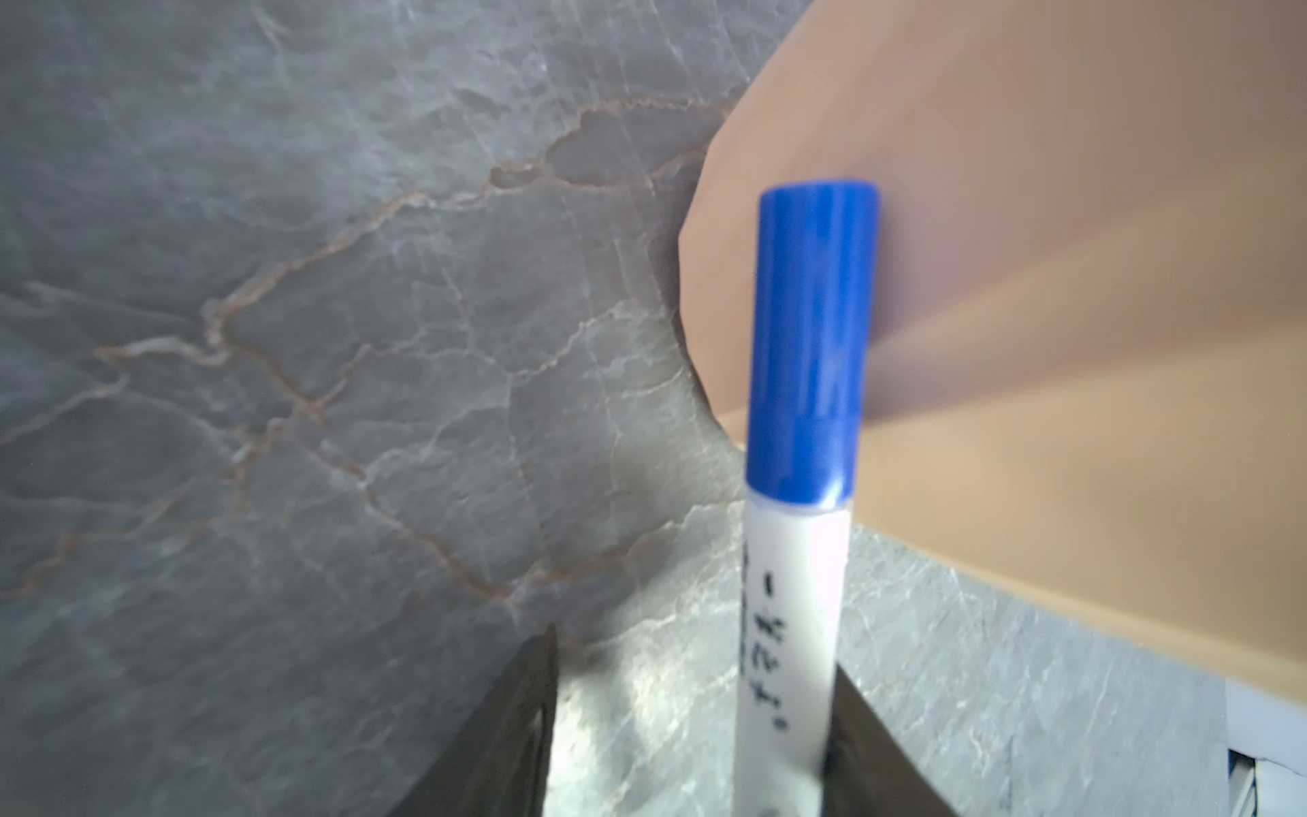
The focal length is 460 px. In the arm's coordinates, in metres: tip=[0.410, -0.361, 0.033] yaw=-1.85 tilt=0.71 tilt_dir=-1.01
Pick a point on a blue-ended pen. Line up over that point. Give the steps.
Blue-ended pen: at (792, 724)
Spot straight below the gripper: (658, 668)
Gap right in the picture ≈ 0.001 m
Gap up in the picture ≈ 0.007 m, ignoring height (the point only appears below the landing spot because of the viewpoint)
Picture right, in the arm's axes = (cos(yaw), sin(yaw)) = (cos(-1.85), sin(-1.85)) = (-0.276, -0.961)
Picture up, in the arm's axes = (-sin(yaw), cos(yaw)) = (0.961, -0.276)
Move = gap right · picture right + gap up · picture up = 0.001 · (-0.276, -0.961) + 0.007 · (0.961, -0.276) = (0.006, -0.003) m
Target = tip + move = (0.410, -0.361) + (0.006, -0.003) = (0.416, -0.364) m
Length of the move = √(0.006² + (-0.003)²) = 0.007 m
Lined up to begin with (within 0.02 m)? 0.007 < 0.02, so yes
